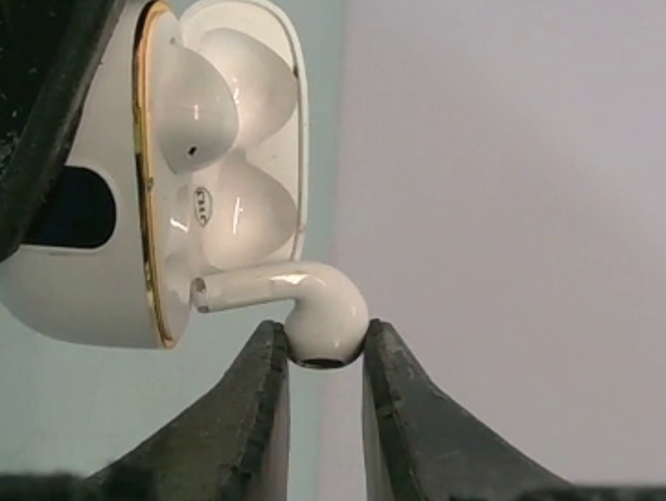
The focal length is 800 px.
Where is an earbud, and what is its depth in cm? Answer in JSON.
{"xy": [192, 98], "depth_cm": 11.0}
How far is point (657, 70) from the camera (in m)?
0.66
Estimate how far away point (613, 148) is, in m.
0.68
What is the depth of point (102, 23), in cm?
9.4
